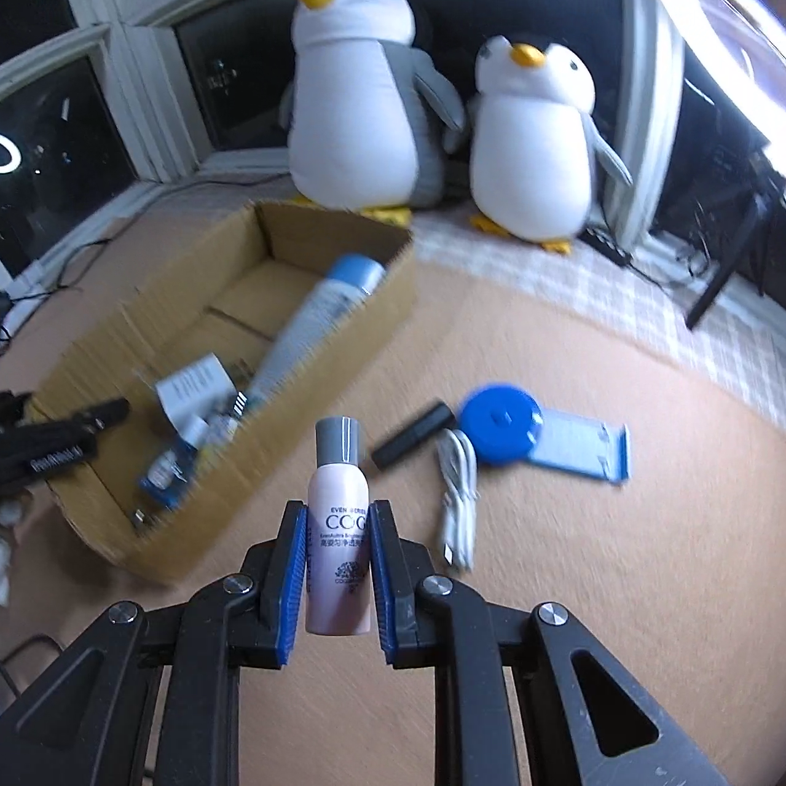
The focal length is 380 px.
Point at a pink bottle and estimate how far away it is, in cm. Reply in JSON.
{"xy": [338, 541], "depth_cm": 10.5}
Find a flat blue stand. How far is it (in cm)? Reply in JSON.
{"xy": [581, 445], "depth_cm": 19.5}
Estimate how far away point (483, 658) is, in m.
0.054
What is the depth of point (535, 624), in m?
0.063
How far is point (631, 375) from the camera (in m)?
0.218
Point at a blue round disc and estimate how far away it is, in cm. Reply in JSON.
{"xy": [501, 427], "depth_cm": 19.9}
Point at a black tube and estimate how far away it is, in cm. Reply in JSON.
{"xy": [412, 434], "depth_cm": 20.8}
